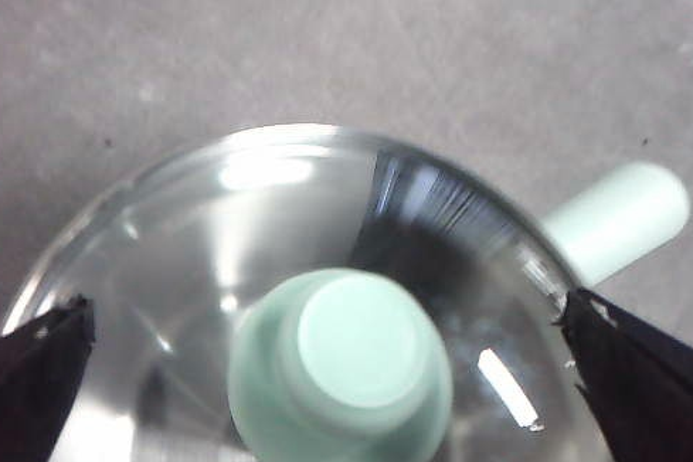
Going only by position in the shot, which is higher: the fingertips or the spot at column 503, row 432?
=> the fingertips
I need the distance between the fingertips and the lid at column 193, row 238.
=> about 0.063 m
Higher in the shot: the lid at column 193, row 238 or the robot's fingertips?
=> the lid at column 193, row 238
